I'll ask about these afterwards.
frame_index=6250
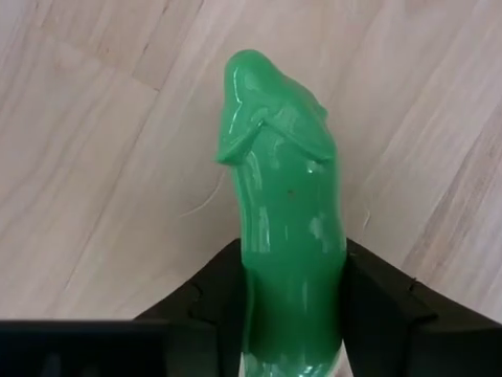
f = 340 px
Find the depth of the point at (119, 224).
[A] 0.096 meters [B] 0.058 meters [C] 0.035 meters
A
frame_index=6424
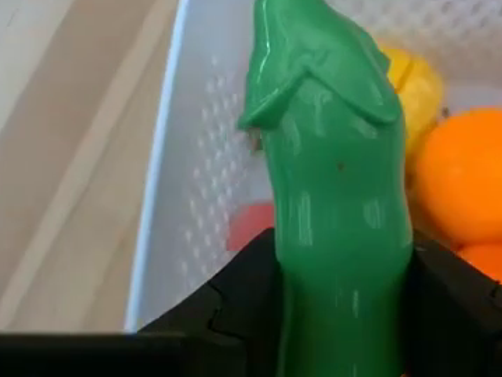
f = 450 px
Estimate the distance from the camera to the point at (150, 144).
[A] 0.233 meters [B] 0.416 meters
A
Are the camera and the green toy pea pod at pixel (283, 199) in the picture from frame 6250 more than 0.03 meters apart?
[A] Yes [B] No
A
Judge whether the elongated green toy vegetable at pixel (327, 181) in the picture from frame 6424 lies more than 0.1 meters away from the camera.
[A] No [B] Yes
A
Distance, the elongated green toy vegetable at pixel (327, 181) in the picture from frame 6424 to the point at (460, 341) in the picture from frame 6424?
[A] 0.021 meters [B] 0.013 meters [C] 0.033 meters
C
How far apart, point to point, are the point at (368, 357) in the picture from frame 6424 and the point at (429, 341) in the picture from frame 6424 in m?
0.012 meters
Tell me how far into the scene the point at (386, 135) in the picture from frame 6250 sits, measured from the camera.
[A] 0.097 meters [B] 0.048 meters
A
